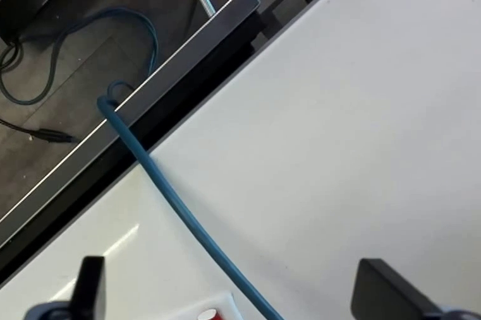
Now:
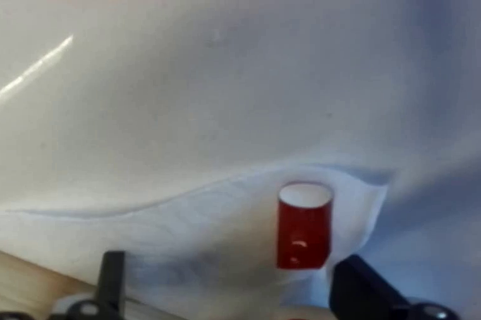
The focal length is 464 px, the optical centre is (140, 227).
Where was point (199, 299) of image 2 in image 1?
out of view
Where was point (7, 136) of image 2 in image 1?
hidden
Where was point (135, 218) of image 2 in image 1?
out of view
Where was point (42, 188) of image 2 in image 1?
out of view
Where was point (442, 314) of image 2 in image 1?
on the gripper
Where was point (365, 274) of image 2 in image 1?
on the gripper
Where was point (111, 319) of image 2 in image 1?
on the gripper
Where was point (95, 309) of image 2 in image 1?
on the gripper
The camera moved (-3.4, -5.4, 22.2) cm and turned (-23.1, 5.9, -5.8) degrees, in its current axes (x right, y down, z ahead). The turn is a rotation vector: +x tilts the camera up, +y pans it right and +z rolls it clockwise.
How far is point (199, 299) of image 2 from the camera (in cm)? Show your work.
In image 1: out of view, so can't triangulate
Depth by eye ≈ 18.5 cm
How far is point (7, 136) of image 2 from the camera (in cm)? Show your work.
In image 1: hidden, so can't triangulate
Depth by eye ≈ 14.1 cm
